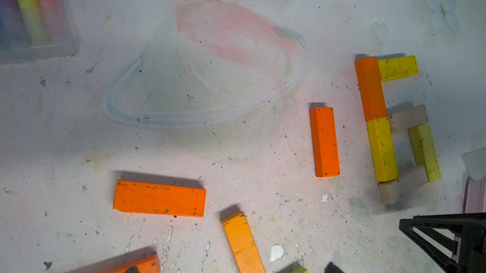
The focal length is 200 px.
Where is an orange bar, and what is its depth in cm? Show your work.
Pixel: (234, 223)
Edges: (234, 258), (257, 249)
Size in the image = √((257 - 234)² + (258 - 249)²) = 25 px
Actual size ≈ 2.7 cm
Depth = focal length × actual size / size in the image = 200 × 2.7 / 25 = 21.6 cm
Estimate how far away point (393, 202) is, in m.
0.292
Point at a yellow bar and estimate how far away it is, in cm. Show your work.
Pixel: (419, 133)
Edges: (418, 125), (431, 181)
Size in the image = √((431 - 418)² + (181 - 125)²) = 57 px
Actual size ≈ 8.9 cm
Depth = focal length × actual size / size in the image = 200 × 8.9 / 57 = 31.2 cm
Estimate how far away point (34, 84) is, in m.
0.189
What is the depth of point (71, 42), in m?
0.195
